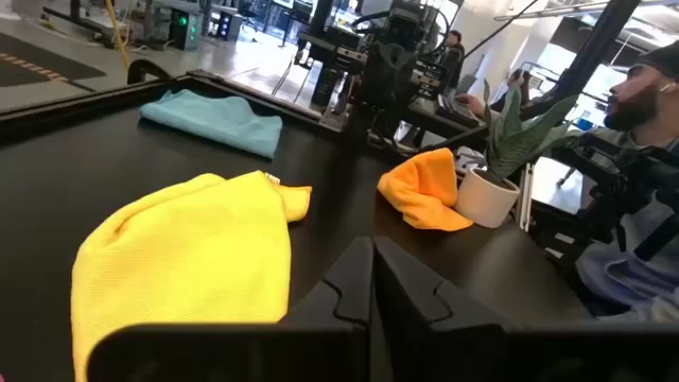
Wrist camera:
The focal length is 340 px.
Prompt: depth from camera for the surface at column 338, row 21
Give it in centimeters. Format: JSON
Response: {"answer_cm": 116.7}

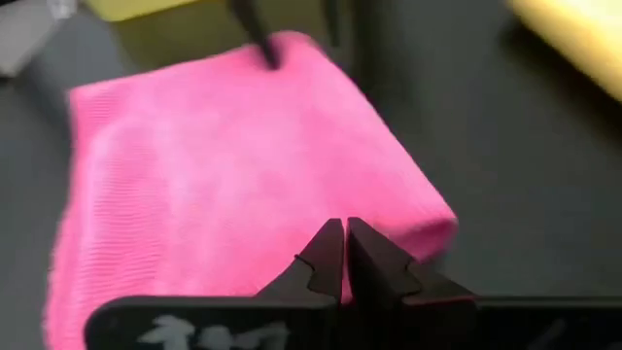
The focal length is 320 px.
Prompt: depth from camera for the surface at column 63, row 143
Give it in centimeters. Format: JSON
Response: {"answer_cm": 20.9}

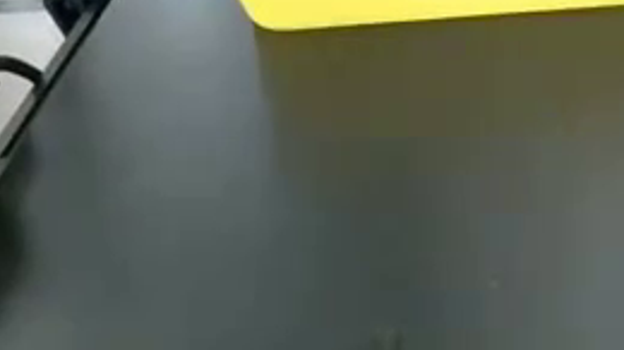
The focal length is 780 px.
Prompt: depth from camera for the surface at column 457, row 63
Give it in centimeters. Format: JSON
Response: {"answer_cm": 27.3}

